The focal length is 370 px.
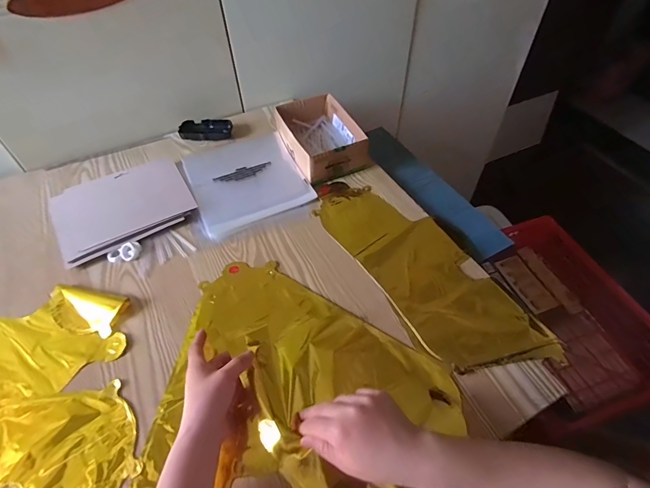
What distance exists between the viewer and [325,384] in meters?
0.46

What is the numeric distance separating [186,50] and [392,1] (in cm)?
48.4

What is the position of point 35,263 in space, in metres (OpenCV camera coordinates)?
(-0.476, 0.032, 0.616)

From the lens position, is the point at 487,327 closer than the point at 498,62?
Yes

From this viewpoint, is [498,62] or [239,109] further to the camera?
[498,62]

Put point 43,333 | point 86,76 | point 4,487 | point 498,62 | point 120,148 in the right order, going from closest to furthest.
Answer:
point 4,487, point 43,333, point 86,76, point 120,148, point 498,62

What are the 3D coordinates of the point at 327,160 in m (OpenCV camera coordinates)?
(0.004, -0.155, 0.691)

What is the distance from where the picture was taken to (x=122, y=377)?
1.614 feet

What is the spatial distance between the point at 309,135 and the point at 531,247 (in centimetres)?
74.6

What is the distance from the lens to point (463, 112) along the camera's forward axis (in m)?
1.59

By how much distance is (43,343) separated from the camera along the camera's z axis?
20.71 inches

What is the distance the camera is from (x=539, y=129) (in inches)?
75.30

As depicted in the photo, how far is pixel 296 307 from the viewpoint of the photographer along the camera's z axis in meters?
0.55

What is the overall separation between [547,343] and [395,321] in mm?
206

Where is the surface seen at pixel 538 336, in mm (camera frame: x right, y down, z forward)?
(296, 129, 518)

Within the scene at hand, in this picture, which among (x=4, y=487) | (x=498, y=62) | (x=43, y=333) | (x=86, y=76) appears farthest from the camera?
(x=498, y=62)

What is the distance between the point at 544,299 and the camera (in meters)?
1.01

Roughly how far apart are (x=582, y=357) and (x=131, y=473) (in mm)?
1000

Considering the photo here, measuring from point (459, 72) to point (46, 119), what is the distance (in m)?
1.38

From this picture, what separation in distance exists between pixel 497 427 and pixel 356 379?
17.6 centimetres

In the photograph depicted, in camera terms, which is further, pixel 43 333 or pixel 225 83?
pixel 225 83

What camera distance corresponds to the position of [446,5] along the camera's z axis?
1.36 metres

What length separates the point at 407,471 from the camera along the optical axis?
33.8 centimetres
